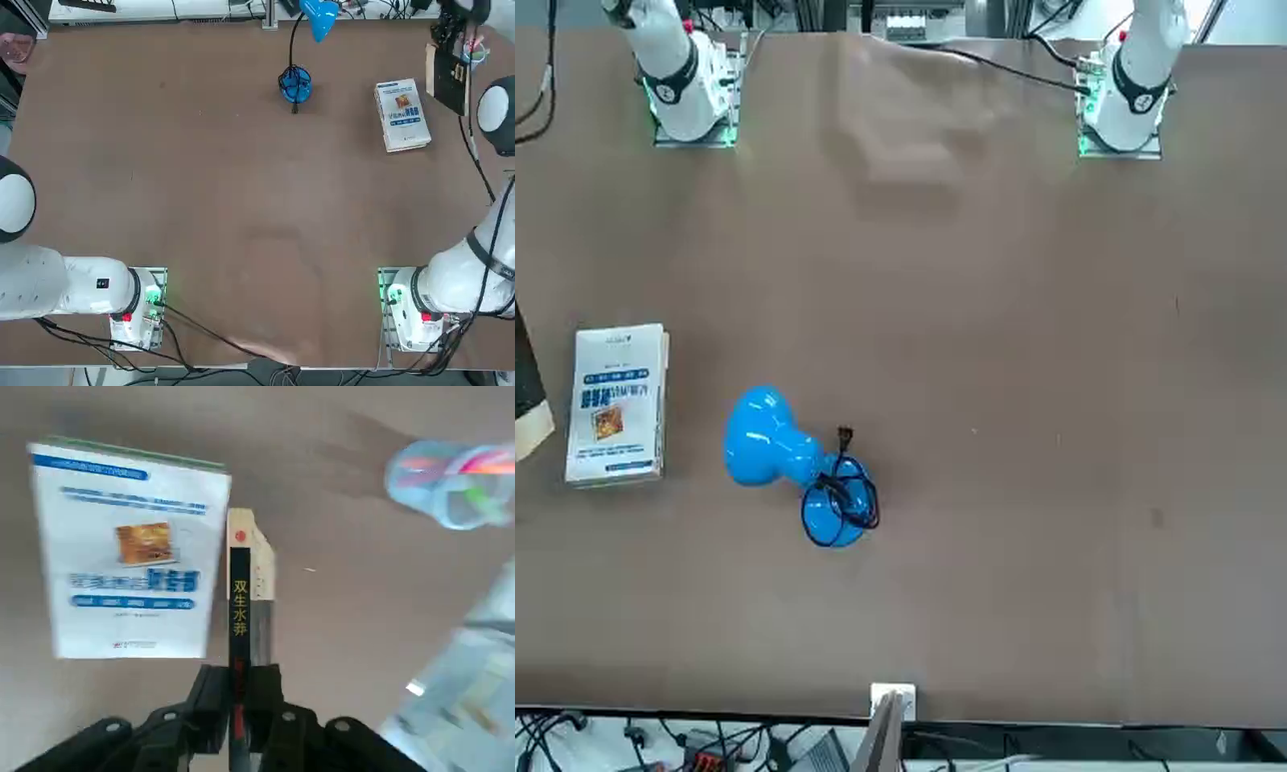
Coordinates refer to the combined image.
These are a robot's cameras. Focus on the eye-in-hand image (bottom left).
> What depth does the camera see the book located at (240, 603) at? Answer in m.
0.139 metres
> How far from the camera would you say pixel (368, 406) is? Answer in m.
0.354 metres
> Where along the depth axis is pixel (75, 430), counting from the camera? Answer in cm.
29.6 centimetres
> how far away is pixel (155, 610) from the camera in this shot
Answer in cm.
36.6 centimetres
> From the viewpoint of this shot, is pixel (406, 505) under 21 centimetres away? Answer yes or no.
no
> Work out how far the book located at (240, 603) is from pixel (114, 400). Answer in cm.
27.1 centimetres
